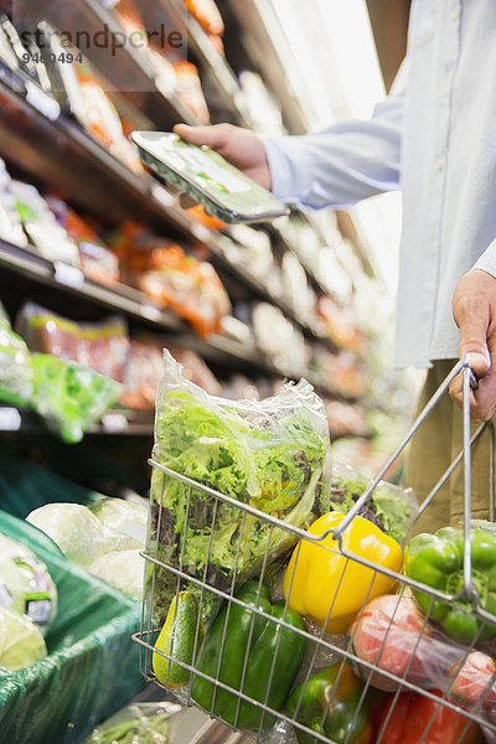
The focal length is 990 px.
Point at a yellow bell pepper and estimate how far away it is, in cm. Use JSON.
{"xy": [339, 572], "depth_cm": 84.0}
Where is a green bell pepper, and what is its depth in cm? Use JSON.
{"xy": [256, 662], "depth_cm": 84.2}
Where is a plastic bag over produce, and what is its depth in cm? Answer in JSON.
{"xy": [237, 470], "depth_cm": 87.2}
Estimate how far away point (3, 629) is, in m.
1.036
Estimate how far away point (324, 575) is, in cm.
84.6
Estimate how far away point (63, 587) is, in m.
1.180
